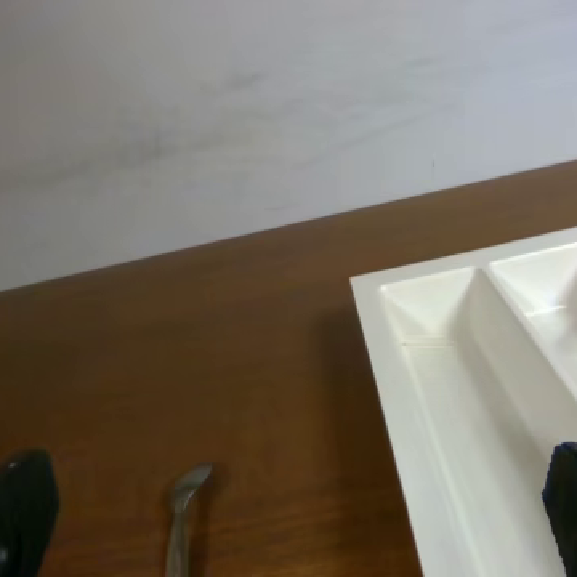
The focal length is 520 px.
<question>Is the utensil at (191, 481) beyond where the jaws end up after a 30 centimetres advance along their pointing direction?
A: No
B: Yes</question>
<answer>A</answer>
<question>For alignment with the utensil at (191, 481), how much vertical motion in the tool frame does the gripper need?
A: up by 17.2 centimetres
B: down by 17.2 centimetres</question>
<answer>B</answer>
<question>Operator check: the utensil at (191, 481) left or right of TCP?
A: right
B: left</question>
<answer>B</answer>
